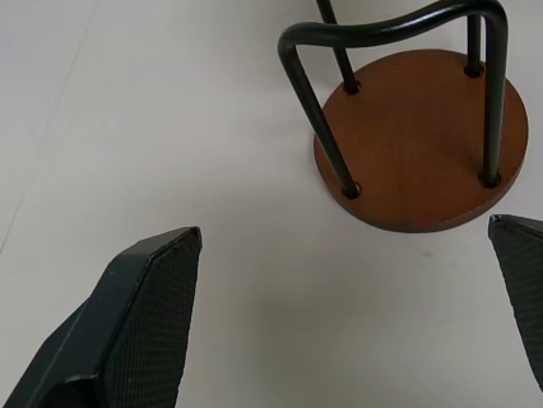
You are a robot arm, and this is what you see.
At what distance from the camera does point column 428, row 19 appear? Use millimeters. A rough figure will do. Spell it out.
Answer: One hundred twenty-nine millimetres
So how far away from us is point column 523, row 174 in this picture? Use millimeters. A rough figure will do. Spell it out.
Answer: Two hundred twenty-five millimetres
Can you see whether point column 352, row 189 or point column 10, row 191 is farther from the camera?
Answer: Point column 10, row 191
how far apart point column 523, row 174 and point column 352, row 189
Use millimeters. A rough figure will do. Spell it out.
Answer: Seventy-nine millimetres
